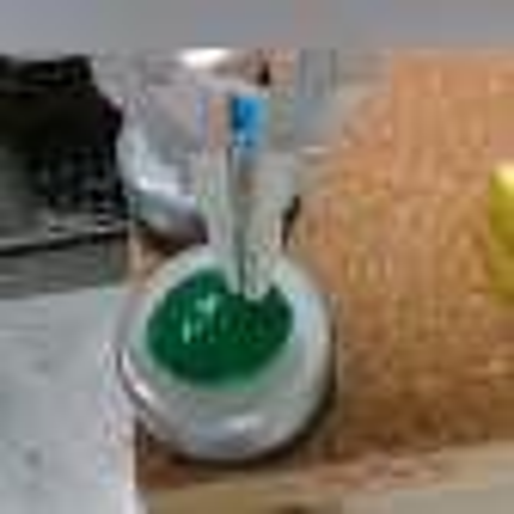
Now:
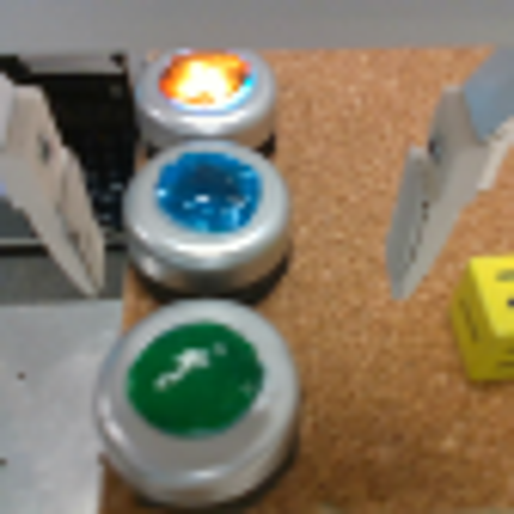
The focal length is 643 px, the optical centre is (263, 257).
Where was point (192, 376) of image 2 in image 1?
[217, 321]
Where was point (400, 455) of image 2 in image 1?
[445, 384]
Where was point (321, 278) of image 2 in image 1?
[336, 213]
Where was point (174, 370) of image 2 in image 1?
[196, 317]
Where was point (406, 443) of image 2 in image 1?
[450, 371]
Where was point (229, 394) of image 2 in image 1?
[258, 336]
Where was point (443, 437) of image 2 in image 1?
[488, 361]
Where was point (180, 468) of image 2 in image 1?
[215, 420]
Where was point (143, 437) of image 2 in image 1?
[172, 392]
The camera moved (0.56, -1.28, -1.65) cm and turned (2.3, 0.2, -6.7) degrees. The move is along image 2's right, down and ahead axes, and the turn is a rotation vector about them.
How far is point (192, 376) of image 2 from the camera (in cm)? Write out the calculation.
In image 1: (217, 321)
Lens distortion: small
Without the rotation = (217, 321) rotated by (-2.3, -0.2, 6.7) degrees = (206, 341)
Disparity in y = 341 − 376 = -35 px
Pixels from centre = 341 − 257 = 84 px
Depth = (focal length × move down − pixels from centre × move ahead) ÷ disparity = (643 × (-1.28) − 84 × (-1.65)) ÷ (-35) = (-823.04 − (-138.6)) ÷ (-35) = -684.44 ÷ (-35) = 19.6 cm
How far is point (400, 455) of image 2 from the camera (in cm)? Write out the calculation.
In image 1: (445, 384)
Lens distortion: small
Without the rotation = (445, 384) rotated by (-2.3, -0.2, 6.7) degrees = (427, 431)
Disparity in x = 427 − 400 = 27 px
Pixels from centre = 427 − 263 = 164 px
Depth = (focal length × move right − pixels from centre × move ahead) ÷ disparity = (643 × 0.56 − 164 × (-1.65)) ÷ 27 = (360.08 − (-270.6)) ÷ 27 = 630.68 ÷ 27 = 23.4 cm
